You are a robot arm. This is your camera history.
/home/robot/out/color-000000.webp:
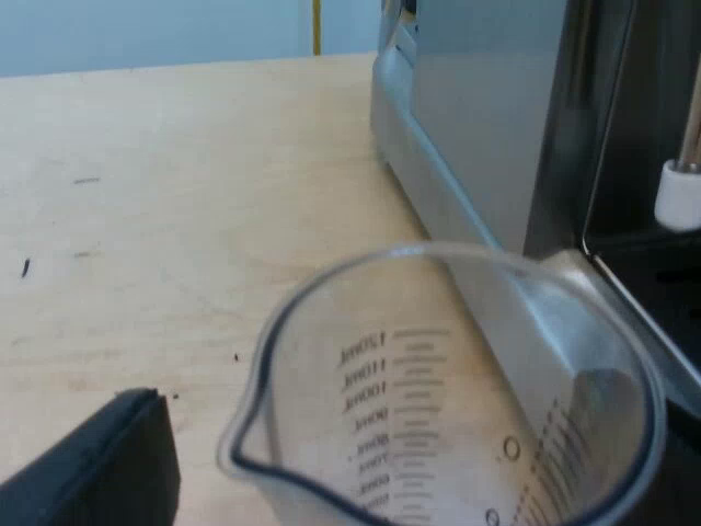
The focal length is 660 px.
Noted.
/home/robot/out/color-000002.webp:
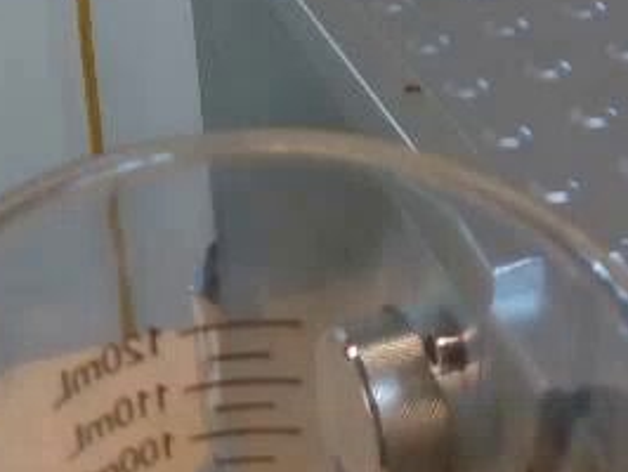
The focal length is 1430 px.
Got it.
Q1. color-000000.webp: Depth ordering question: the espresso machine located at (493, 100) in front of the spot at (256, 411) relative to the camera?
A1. no

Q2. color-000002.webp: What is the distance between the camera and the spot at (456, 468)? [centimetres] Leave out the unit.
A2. 11.9

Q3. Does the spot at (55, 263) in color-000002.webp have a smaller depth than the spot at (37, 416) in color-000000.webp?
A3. yes

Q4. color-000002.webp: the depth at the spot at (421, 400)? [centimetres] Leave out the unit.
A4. 11.8

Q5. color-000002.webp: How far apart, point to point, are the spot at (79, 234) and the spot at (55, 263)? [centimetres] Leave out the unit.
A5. 0.3

